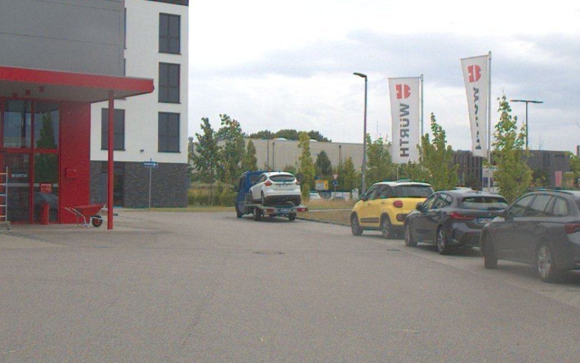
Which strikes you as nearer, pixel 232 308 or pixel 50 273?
pixel 232 308

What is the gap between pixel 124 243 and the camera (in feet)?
73.5

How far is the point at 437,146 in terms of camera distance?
40711mm

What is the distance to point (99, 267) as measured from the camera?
16448 millimetres

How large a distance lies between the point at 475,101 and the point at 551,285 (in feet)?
79.9

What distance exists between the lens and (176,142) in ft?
209

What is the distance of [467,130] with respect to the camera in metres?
39.0

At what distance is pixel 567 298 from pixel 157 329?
248 inches

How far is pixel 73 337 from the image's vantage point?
358 inches

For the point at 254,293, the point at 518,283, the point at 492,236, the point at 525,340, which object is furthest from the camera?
the point at 492,236

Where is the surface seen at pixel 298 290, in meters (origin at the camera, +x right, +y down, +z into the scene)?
(0.12, 1.49, 13.42)

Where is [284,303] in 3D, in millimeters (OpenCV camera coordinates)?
(-70, 1491, 12029)

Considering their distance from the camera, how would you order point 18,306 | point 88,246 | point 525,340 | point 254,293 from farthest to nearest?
point 88,246, point 254,293, point 18,306, point 525,340

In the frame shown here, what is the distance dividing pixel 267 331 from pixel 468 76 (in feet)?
100

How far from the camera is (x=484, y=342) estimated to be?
358 inches

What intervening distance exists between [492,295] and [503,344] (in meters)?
4.09

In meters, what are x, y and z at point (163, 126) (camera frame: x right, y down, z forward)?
(-8.59, -3.57, 63.25)

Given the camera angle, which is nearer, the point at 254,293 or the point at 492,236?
the point at 254,293

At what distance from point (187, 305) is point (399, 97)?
112 ft

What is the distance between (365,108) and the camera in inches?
1523

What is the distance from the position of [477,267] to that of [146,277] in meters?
6.75

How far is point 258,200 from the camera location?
4619cm

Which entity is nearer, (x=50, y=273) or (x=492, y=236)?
(x=50, y=273)
